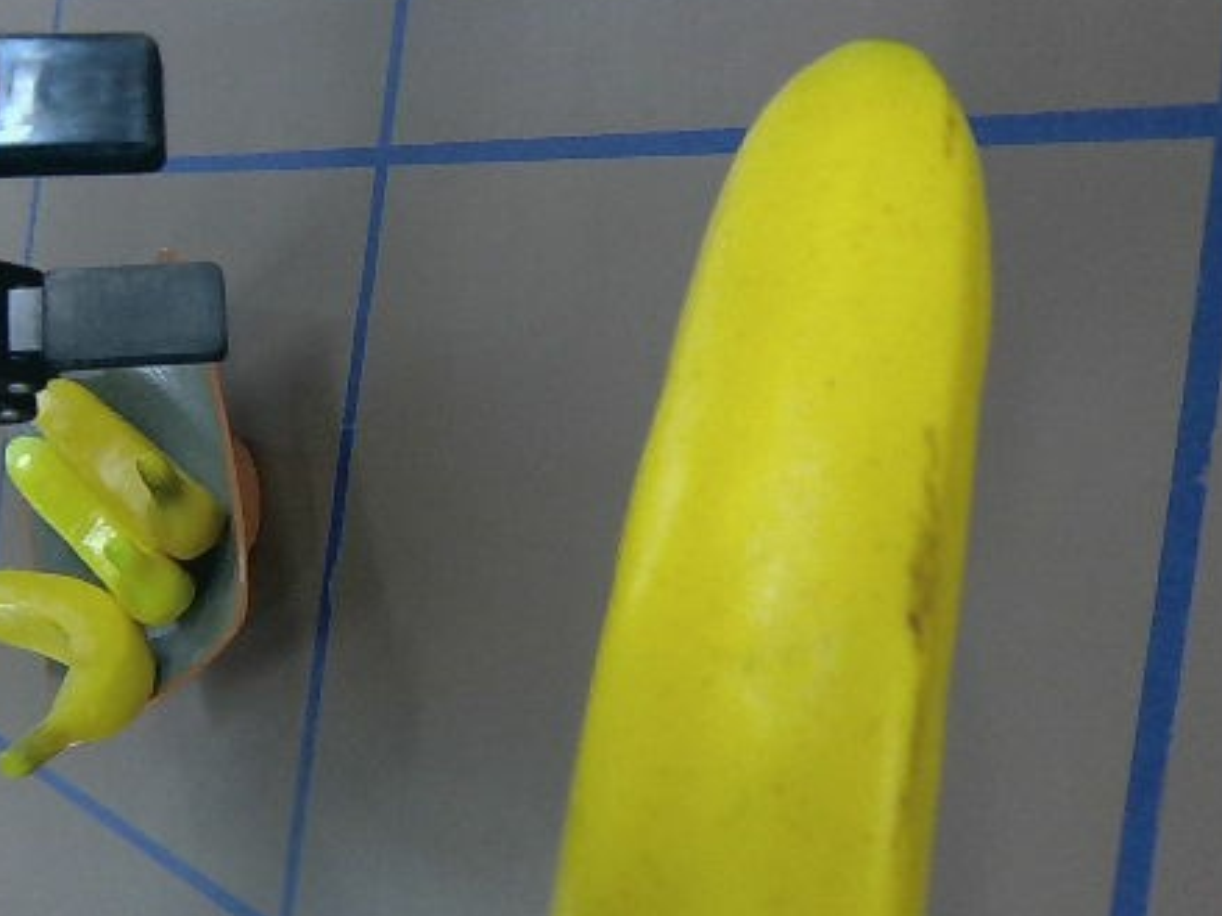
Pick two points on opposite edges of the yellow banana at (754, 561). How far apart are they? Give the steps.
Actual size ≈ 3.9 cm
Opposite edges: (622, 545), (962, 587)
Size in the image = √((962 − 622)² + (587 − 545)²) = 343 px
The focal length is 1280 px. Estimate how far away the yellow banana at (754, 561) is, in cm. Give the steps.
Distance from the camera = focal length × actual size ÷ size in the image = 1280 × 3.9 ÷ 343 = 14.6 cm
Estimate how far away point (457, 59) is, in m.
0.61
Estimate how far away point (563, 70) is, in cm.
56.2
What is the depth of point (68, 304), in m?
0.30
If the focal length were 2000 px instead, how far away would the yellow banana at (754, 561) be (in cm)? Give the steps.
Distance from the camera = focal length × actual size ÷ size in the image = 2000 × 3.9 ÷ 343 = 22.7 cm
